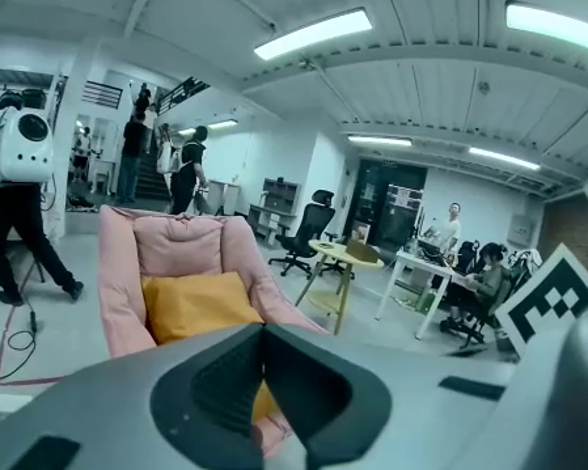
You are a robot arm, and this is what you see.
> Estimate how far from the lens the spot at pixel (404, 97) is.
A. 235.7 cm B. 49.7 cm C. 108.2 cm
A
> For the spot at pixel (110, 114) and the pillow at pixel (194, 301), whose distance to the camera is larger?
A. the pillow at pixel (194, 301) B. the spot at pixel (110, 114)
B
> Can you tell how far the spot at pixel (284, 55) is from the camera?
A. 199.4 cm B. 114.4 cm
A
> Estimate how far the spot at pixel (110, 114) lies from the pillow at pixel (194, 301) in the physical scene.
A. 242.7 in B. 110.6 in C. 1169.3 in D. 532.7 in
A
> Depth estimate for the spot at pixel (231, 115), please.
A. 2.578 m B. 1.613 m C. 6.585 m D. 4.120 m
D
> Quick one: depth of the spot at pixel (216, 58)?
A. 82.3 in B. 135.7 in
A
